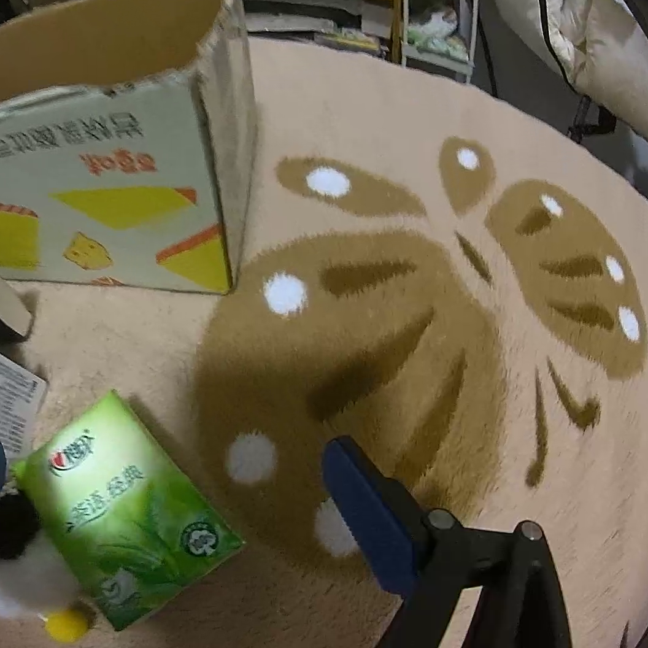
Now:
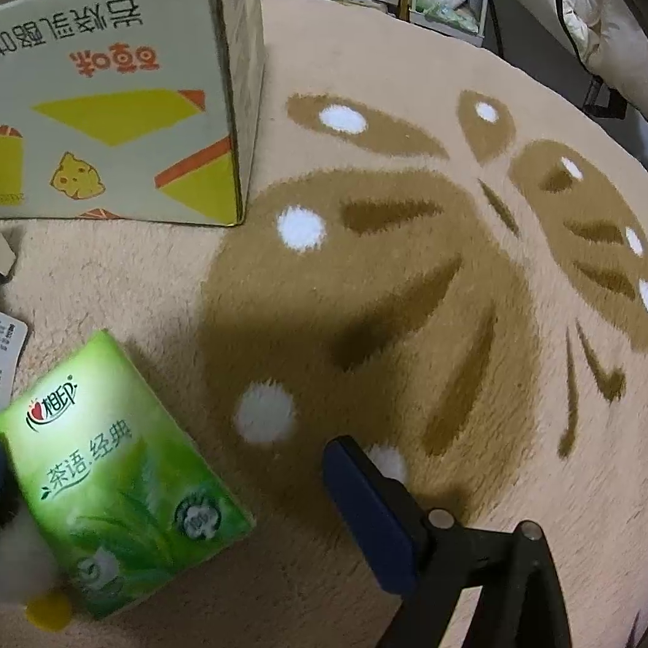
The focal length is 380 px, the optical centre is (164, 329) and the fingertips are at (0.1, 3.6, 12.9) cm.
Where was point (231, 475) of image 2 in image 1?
[222, 510]
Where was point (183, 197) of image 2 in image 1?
[181, 271]
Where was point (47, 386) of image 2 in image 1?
[66, 438]
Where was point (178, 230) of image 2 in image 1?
[177, 297]
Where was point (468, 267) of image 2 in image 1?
[440, 320]
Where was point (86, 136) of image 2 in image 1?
[95, 220]
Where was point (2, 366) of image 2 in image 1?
[26, 416]
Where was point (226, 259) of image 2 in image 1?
[219, 324]
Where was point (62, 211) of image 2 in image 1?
[74, 277]
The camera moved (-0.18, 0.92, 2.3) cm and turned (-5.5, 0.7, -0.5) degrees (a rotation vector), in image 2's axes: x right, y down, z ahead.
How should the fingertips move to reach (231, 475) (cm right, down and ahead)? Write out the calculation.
Match in image 1: (222, 510)
Lens distortion: large, but it has little effect on this depth
With the camera's turn undone = (222, 510) rotated by (5.5, -0.7, 0.5) degrees = (214, 467)
Parallax in x = 214 - 231 = -17 px
Pixels from centre = 214 - 164 = 50 px
Depth = (focal length × move right - pixels from centre × move ahead) / parallax = (380 × (-0.18) - 50 × 2.3) / (-17) = (-68.4 - 115) / (-17) = -183.4 / (-17) = 10.8 cm
Right of the camera ≈ 2.0 cm
Down from the camera ≈ 4.4 cm
From the fingertips = (right, down, depth) - fingertips = (2.0, 4.4, 10.8) - (0.1, 3.6, 12.9) = (1.9, 0.8, -2.1) cm
If I closed now, would that point be between the fingertips? yes
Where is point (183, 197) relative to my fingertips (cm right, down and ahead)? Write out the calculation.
Match in image 1: (181, 271)
Lens distortion: too large to triangulate
Depth by eye ≈ 13.8 cm
Right of the camera ≈ 0.7 cm
Down from the camera ≈ -5.0 cm
From the fingertips = (right, down, depth) - fingertips = (0.7, -5.0, 13.8) - (0.1, 3.6, 12.9) = (0.6, -8.6, 0.9) cm
If I closed now, would that point be between the fingertips? no
